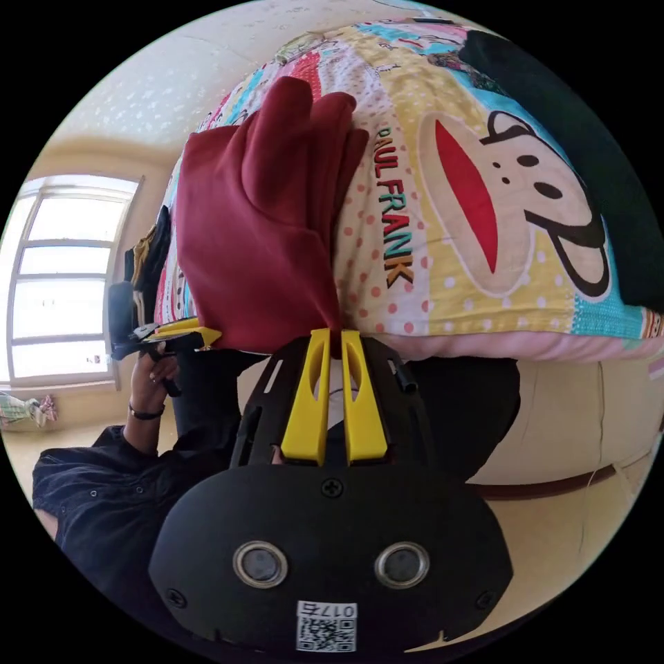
> camera to the point at column 311, row 436 distance pls
Measure in millimetres.
The camera is 64 millimetres from the point at column 311, row 436.
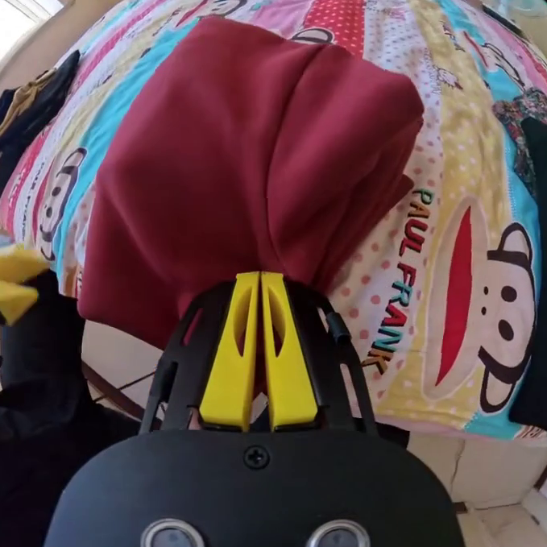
> camera to the point at column 90, row 162 distance pls
Measure in millimetres.
The camera is 260 millimetres from the point at column 90, row 162.
